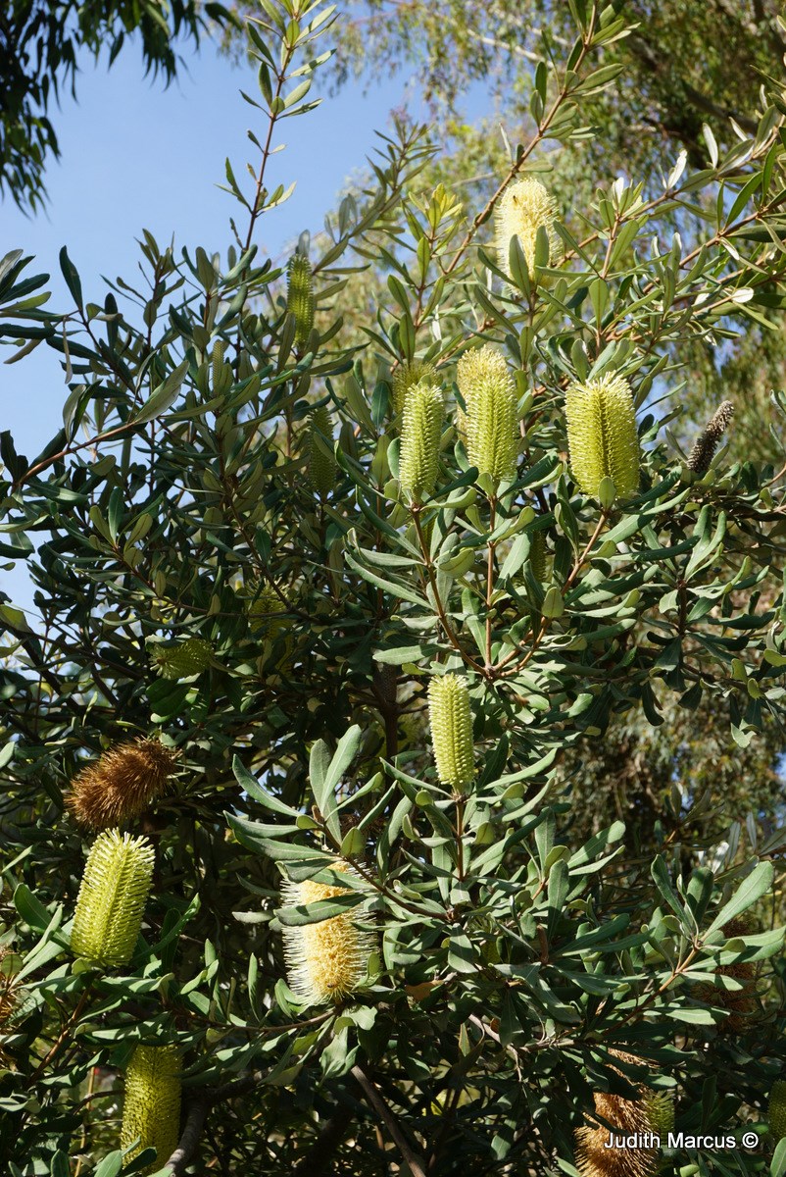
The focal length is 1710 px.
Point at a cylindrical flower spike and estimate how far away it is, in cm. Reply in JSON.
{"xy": [323, 946], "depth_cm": 115.6}
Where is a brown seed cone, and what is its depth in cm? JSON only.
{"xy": [121, 784], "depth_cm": 128.6}
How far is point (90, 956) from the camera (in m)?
1.128
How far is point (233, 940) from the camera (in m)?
1.448
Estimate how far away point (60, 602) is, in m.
1.427
